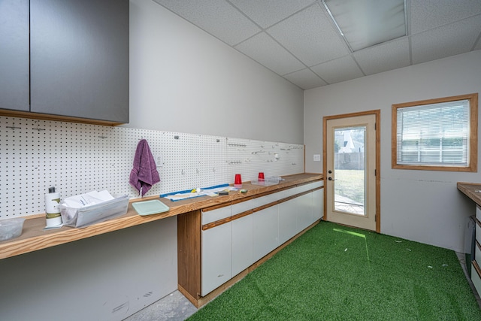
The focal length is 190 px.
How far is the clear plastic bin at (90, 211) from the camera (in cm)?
106.7
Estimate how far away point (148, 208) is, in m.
1.38
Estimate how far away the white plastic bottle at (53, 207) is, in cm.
107.0
